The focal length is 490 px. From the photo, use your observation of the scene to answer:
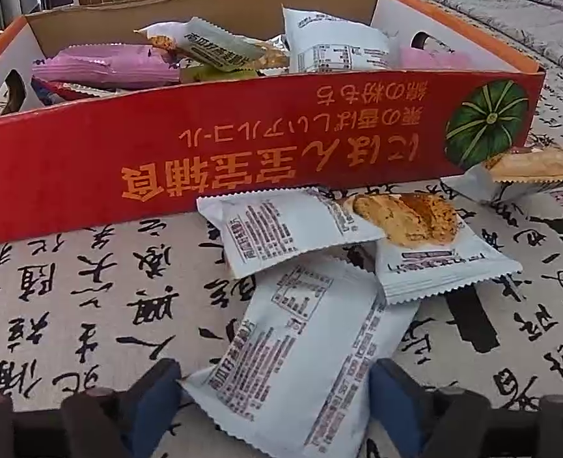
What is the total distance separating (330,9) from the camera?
414mm

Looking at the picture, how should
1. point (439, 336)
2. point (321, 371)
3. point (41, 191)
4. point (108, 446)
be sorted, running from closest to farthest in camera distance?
1. point (108, 446)
2. point (321, 371)
3. point (439, 336)
4. point (41, 191)

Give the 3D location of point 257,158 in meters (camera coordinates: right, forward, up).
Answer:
(-0.011, 0.231, 0.034)

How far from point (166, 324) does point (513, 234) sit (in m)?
0.179

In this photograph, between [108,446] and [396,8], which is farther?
[396,8]

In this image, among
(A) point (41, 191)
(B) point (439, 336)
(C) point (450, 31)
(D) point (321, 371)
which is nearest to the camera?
(D) point (321, 371)

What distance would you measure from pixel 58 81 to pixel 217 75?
0.115 m

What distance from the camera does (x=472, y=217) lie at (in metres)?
0.246

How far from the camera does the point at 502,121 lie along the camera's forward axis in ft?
0.841

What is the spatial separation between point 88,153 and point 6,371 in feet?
0.329

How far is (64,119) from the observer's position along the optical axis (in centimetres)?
18.9

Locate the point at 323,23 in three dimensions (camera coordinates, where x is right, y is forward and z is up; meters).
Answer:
(0.022, 0.237, 0.107)

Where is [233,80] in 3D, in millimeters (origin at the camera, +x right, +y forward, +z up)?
(-20, 201, 63)

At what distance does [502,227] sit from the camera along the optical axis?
24.1 cm

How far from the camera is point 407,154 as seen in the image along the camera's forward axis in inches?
10.03

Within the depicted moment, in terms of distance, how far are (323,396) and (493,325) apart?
0.279ft

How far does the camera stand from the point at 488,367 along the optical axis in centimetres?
17.1

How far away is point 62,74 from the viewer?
0.223m

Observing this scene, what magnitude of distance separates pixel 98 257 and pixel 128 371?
6.8cm

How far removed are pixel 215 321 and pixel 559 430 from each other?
13.9cm

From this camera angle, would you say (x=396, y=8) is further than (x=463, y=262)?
Yes

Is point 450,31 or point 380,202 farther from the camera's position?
point 450,31

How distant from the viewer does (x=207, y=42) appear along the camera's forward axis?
10.92 inches
